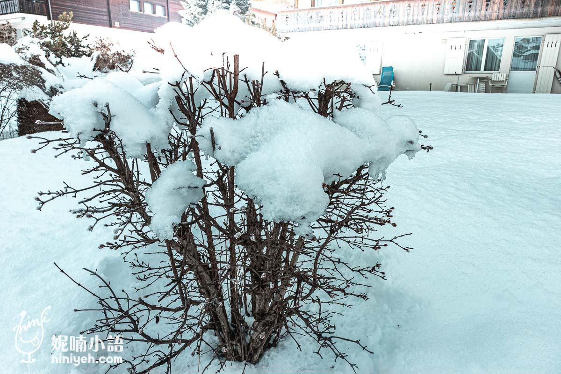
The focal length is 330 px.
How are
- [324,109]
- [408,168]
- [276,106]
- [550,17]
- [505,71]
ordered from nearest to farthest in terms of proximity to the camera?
[276,106] → [324,109] → [408,168] → [550,17] → [505,71]

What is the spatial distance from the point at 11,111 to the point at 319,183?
8.15 m

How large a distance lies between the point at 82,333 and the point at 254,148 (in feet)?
5.94

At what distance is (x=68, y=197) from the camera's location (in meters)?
4.28

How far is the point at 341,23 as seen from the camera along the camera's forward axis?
42.3ft

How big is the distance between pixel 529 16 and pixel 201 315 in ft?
42.6

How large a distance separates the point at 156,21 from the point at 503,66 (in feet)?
73.8

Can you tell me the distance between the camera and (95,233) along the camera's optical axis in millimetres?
3725

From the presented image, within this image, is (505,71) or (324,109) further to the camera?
(505,71)

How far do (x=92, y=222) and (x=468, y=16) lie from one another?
40.3 feet

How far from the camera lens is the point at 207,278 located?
2.24 meters

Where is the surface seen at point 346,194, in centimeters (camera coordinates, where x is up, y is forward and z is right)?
(-4, 192, 38)

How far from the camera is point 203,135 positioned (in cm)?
157

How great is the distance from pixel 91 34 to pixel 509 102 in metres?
22.4

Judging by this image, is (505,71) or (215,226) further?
(505,71)

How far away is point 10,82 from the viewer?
5.99 m

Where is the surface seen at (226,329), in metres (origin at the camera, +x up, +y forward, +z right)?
(-1.04, 2.42, -0.40)

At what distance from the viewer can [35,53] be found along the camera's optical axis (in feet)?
24.0

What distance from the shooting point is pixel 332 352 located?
2705mm

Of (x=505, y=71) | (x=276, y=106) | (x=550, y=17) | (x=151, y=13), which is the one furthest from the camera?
(x=151, y=13)

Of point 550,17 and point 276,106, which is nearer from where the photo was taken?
point 276,106

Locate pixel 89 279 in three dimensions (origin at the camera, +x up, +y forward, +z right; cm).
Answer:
(-85, 306, -176)

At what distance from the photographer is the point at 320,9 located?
1297 centimetres
